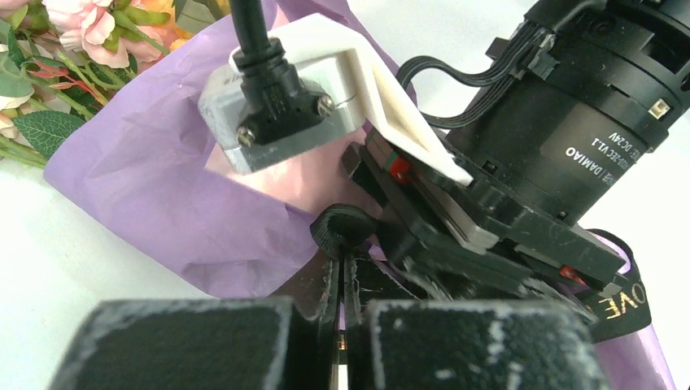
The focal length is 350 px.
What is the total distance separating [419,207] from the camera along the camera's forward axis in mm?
101

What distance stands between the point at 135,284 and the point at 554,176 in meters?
0.24

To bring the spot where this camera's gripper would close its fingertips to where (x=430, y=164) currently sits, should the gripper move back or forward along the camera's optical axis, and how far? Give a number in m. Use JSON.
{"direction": "back", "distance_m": 0.048}

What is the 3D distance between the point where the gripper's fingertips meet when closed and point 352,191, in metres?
0.03

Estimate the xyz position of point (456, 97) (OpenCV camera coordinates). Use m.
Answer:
(0.101, -0.091, 0.324)

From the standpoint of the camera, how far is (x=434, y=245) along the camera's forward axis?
3.69 inches

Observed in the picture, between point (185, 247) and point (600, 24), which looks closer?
point (600, 24)

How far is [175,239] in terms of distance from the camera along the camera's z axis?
180mm

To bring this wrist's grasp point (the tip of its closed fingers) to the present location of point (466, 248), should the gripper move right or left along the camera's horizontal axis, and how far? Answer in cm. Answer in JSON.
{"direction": "right", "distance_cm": 3.5}

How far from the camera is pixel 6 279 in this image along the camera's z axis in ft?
0.72

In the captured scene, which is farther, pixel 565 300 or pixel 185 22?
pixel 185 22

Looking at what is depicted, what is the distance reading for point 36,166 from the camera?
0.25m

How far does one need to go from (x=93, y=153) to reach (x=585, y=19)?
8.45 inches

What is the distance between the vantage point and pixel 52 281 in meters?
0.22

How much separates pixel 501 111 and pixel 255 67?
0.09m

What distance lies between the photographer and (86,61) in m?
0.27

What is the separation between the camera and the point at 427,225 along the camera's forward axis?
0.311 feet

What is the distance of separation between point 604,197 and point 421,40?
221mm

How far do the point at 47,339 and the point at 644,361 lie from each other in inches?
12.64

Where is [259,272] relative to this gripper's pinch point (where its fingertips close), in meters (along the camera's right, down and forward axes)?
(-0.046, 0.024, 0.042)

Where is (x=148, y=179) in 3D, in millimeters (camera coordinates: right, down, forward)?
(-102, -8, 178)

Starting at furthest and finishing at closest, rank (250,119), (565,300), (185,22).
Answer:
(185,22) → (565,300) → (250,119)

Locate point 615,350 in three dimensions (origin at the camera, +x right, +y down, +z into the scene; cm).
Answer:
(12.8, 7.4, 16.5)

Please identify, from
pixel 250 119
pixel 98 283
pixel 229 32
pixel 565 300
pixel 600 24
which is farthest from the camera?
pixel 98 283

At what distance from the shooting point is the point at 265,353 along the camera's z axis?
0.03m

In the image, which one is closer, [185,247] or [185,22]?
[185,247]

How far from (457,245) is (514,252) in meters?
0.03
